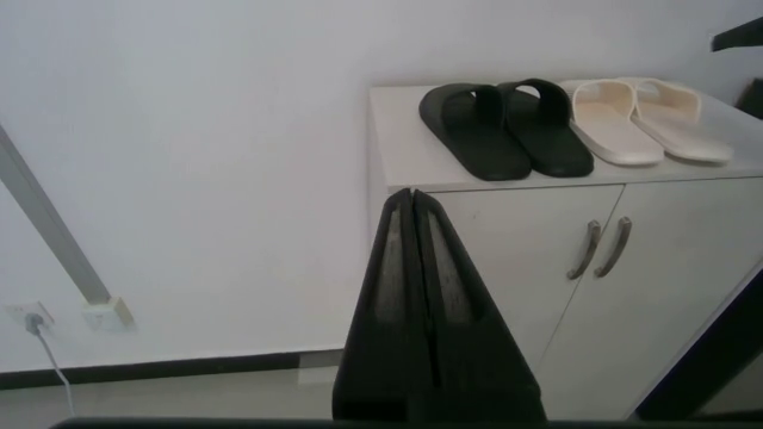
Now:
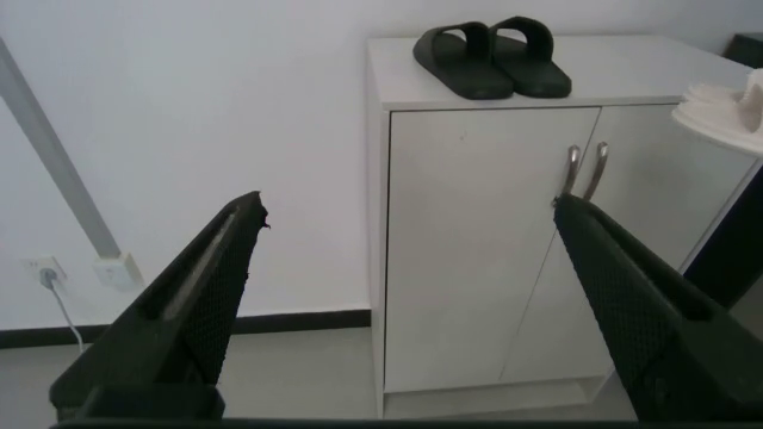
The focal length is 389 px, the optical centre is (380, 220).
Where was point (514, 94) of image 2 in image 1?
[532, 173]
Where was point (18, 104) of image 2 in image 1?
out of view
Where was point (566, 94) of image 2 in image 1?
[588, 173]
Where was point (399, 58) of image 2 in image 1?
[405, 116]
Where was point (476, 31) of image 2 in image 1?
[488, 95]
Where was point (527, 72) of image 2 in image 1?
[544, 144]
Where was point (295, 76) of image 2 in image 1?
[293, 125]
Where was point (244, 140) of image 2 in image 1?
[240, 187]
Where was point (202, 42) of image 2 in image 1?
[195, 91]
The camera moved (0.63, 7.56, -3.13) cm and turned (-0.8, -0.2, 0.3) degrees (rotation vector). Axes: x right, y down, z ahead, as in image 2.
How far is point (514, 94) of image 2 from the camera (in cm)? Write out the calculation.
Same point in image 1: (532, 173)
Lens distortion: small
With the camera's turn undone = (532, 173) rotated by (0.8, 0.2, -0.3) degrees = (534, 167)
Disparity in y = 167 − 94 = 73 px
Pixels from centre = 167 − 220 = -53 px
Depth = (focal length × move down − pixels from centre × move ahead) ÷ disparity = (389 × 7.56 − (-53) × (-3.13)) ÷ 73 = (2940.84 − 165.89) ÷ 73 = 2774.95 ÷ 73 = 38.0 cm
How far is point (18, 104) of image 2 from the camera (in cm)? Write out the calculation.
Same point in image 1: out of view, so can't triangulate
Depth by eye ≈ 57.1 cm
